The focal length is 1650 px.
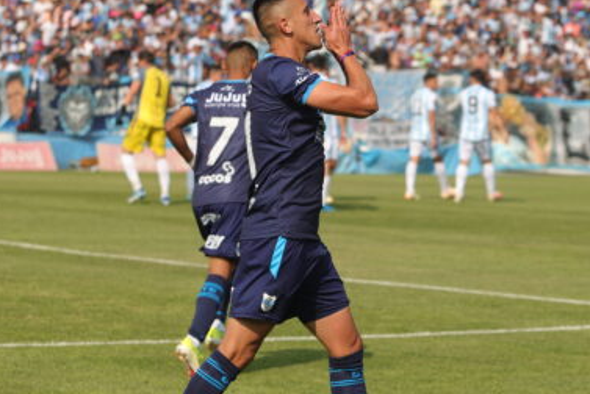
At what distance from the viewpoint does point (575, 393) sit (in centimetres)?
979

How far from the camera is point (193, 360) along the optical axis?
31.0ft

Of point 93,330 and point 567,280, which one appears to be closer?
point 93,330

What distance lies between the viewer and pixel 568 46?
167ft

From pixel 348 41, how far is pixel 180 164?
3057 centimetres

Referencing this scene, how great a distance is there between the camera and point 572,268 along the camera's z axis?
1787 cm

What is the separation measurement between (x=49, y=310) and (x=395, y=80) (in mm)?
27670

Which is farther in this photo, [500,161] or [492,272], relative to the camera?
[500,161]

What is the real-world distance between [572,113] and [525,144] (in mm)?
1580

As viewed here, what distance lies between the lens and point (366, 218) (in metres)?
25.2

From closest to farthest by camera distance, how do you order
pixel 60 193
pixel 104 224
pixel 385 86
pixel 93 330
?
pixel 93 330 < pixel 104 224 < pixel 60 193 < pixel 385 86

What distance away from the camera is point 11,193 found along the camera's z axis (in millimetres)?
28716

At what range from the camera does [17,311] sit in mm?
13177

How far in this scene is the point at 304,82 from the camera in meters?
6.88

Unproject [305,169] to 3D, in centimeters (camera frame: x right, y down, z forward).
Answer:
(5, -12, 704)

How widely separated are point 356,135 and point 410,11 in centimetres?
1056

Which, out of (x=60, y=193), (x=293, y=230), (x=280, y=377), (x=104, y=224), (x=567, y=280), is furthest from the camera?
(x=60, y=193)

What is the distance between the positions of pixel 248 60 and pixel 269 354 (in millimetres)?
2034

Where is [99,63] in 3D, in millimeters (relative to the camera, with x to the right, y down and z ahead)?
(-4631, -3180, 39538)

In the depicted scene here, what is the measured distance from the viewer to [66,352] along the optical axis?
11127 mm

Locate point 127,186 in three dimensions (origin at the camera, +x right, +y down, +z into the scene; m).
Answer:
(-3.15, -0.20, 31.55)

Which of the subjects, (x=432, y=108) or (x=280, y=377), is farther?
(x=432, y=108)

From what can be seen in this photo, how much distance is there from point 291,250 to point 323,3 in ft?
143
